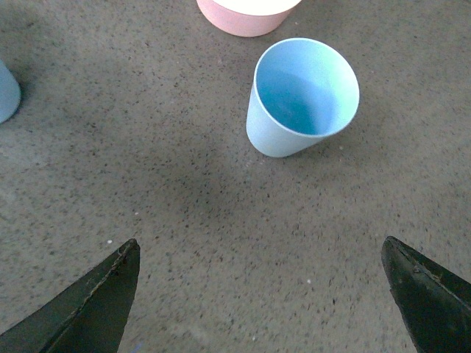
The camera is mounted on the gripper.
The forward offset of the cup at pixel [305, 95] from the gripper's fingertips along the tool axis is 0.182 m.
The sideways and vertical offset from the gripper's axis to the cup at pixel [305, 95] is 0.052 m to the right and 0.006 m up.
